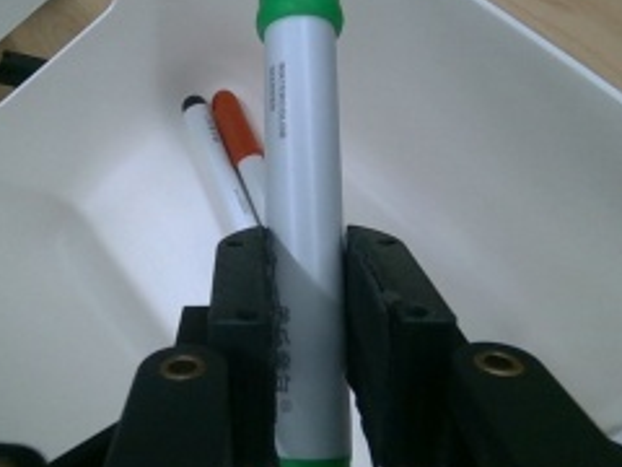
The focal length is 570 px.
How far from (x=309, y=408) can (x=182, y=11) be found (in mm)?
237

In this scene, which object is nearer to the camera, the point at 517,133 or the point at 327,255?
the point at 327,255

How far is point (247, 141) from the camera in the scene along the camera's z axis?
29.6cm

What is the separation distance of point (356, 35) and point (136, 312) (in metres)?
0.172

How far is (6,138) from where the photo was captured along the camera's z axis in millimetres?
245

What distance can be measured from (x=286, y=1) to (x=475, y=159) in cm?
15.7

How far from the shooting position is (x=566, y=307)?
0.241 metres

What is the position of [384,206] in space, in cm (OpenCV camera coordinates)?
(3.7, -1.4, 29.3)

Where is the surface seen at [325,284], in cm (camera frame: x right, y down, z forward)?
(0.2, 0.8, 9.1)

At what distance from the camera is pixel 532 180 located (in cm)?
20.9

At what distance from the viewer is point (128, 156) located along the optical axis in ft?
1.004

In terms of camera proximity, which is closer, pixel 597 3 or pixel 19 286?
pixel 19 286

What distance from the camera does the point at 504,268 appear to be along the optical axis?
0.873 ft

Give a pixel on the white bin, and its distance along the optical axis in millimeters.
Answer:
(620, 219), 181 millimeters

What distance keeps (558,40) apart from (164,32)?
0.213 meters

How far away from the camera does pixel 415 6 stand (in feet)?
0.603

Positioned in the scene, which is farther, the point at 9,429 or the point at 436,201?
the point at 436,201

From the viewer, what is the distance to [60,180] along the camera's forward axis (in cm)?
28.8
